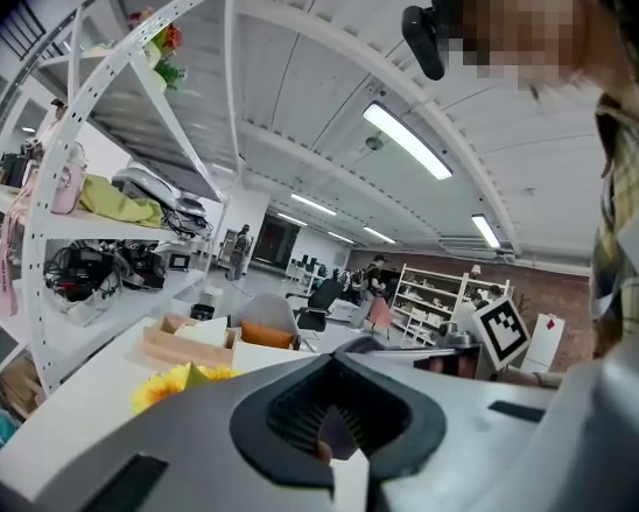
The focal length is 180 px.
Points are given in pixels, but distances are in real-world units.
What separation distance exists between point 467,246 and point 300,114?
4.378 metres

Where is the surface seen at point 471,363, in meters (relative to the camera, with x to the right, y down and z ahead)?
(0.169, 0.117, 0.136)

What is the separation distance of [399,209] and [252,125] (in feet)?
10.608

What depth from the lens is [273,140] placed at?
2630mm

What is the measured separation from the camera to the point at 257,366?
45.2 cm

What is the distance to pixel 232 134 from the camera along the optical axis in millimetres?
1166

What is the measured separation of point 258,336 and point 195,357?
798 millimetres

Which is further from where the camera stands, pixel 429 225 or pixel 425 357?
pixel 429 225

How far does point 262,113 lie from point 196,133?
1.427 metres

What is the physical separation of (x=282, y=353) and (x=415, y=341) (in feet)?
13.415

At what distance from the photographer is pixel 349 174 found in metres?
3.106

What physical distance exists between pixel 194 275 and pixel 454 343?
79.30 inches

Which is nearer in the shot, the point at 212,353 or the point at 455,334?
the point at 455,334

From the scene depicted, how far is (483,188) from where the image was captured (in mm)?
1706

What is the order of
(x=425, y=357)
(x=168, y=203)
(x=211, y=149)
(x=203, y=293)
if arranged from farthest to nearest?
1. (x=203, y=293)
2. (x=211, y=149)
3. (x=168, y=203)
4. (x=425, y=357)

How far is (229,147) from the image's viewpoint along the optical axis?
138.0 cm

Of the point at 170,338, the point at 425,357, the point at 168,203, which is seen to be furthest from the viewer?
the point at 168,203

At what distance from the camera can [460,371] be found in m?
0.138

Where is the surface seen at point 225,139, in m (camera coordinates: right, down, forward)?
(-0.787, -0.986, 1.259)

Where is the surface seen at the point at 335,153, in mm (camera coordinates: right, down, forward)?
(247, -1704, 2716)

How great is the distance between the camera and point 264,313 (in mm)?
1190

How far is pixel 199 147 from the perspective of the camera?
1.494 metres

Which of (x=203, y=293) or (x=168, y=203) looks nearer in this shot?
(x=168, y=203)
